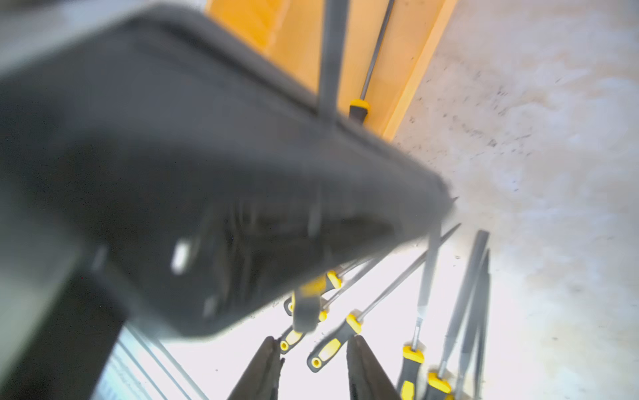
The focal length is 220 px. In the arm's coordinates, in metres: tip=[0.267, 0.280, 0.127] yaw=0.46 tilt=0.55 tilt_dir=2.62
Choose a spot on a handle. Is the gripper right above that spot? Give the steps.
Handle: pixel (331, 343)
Where the gripper would land: (357, 266)
Offset right in the picture ≈ -0.023 m
Offset up in the picture ≈ -0.068 m
Picture right, in the arm's axes = (cos(yaw), sin(yaw)) = (cos(0.46), sin(0.46)) = (0.896, 0.444)
Picture up, in the arm's axes = (-sin(yaw), cos(yaw)) = (-0.444, 0.896)
Move = offset right * picture right + offset up * picture up = -0.023 * (0.896, 0.444) + (-0.068) * (-0.444, 0.896) = (0.010, -0.071) m
New position = tip + move = (0.267, 0.280) + (0.010, -0.071) = (0.277, 0.209) m
Length of the move = sqrt(0.010^2 + (-0.071)^2) = 0.072 m
Lined up (within 0.02 m)? 0.072 >= 0.02, so no
